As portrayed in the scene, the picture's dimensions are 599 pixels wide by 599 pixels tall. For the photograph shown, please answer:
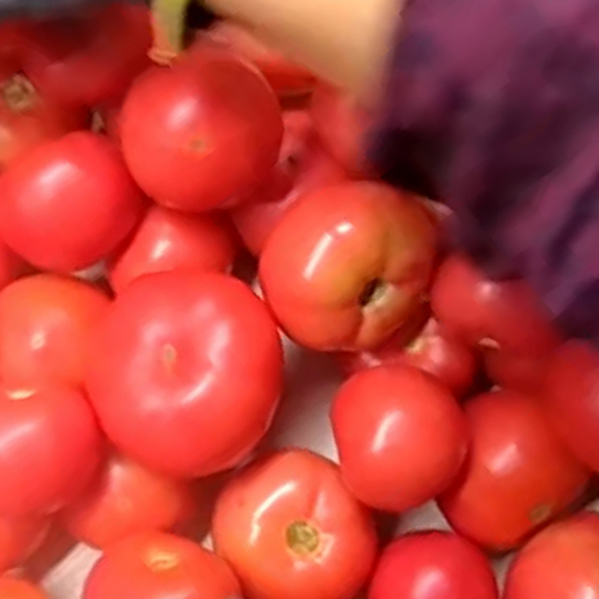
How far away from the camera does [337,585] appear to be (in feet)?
1.405

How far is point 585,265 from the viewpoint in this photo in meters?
0.301

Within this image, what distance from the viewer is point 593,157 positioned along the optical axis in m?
0.290

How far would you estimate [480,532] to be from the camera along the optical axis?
44.9 centimetres

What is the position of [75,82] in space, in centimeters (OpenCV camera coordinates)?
(-10.8, -10.4, 44.3)

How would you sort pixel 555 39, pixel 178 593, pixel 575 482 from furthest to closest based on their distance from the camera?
pixel 575 482 > pixel 178 593 > pixel 555 39

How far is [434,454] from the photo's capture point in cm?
41.4

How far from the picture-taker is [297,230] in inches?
16.02

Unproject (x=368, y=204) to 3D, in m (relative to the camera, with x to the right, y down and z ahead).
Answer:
(0.030, -0.041, 0.408)

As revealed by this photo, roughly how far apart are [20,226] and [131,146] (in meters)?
0.065

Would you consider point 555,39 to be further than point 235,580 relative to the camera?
No

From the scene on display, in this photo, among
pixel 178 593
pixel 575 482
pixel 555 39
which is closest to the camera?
pixel 555 39

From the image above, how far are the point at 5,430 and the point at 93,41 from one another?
0.182 m

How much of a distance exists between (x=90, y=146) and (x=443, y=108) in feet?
0.627

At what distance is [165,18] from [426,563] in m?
0.273

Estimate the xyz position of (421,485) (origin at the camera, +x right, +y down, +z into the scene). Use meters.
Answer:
(0.054, 0.083, 0.414)

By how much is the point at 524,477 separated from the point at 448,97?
202 millimetres

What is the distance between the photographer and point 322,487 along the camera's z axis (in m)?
0.444

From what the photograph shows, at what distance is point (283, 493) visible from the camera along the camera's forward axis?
1.427ft

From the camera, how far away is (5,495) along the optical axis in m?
0.394

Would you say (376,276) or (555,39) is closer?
(555,39)

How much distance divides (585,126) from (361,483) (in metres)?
0.189
